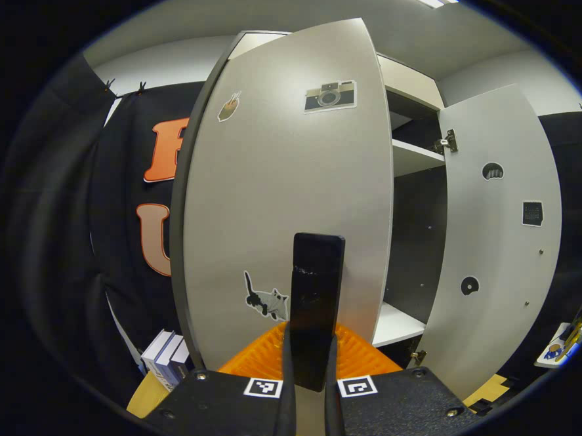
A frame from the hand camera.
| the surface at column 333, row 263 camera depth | 10.7 cm |
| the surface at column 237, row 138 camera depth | 15.3 cm |
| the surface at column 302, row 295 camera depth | 11.5 cm |
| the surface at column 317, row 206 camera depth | 14.4 cm |
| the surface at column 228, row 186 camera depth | 15.2 cm |
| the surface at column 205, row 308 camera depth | 15.1 cm |
